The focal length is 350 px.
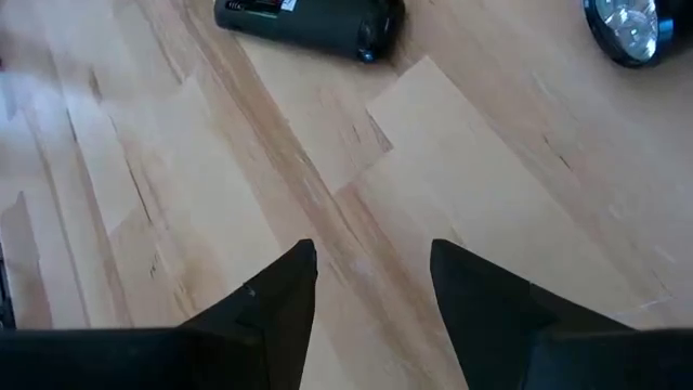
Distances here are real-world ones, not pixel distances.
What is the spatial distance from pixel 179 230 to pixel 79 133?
162 mm

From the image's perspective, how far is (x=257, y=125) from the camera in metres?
0.231

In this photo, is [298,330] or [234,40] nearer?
[298,330]

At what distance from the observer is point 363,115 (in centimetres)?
20.1

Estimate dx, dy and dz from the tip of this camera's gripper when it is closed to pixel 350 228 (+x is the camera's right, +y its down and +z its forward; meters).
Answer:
(-0.007, -0.001, 0.085)

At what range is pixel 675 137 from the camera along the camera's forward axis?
0.141 metres

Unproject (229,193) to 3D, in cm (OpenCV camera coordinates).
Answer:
(-7.6, -0.2, 23.3)

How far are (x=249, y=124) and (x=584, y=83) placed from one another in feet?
0.615

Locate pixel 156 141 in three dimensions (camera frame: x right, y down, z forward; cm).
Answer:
(-14.5, -4.2, 27.0)

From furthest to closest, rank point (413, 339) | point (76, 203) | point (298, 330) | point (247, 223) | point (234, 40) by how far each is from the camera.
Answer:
point (76, 203)
point (234, 40)
point (247, 223)
point (413, 339)
point (298, 330)

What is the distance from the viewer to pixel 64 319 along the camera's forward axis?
28.7 cm

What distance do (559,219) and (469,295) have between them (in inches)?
3.87

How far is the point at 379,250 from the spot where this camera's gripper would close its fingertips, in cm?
7.7

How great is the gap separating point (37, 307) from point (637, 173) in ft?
1.423

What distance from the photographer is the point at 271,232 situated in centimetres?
21.5

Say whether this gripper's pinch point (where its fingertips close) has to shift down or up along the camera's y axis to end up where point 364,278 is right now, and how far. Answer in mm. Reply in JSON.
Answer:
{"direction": "down", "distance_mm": 25}

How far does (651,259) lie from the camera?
0.139 metres

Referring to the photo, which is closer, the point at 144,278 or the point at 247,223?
the point at 247,223

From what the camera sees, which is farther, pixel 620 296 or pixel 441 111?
pixel 441 111

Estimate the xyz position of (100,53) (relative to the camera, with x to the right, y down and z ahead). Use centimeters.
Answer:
(-22.4, -13.1, 32.0)

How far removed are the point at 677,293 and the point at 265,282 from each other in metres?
0.158

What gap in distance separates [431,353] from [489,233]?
0.209ft

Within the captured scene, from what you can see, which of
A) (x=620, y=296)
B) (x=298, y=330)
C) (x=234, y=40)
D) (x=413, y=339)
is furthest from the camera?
(x=234, y=40)

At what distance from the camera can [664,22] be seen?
11.5 centimetres

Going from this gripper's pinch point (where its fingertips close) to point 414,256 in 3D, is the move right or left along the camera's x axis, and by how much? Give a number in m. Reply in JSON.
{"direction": "right", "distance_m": 0.024}

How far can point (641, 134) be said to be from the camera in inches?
5.75

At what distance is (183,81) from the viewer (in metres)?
0.267
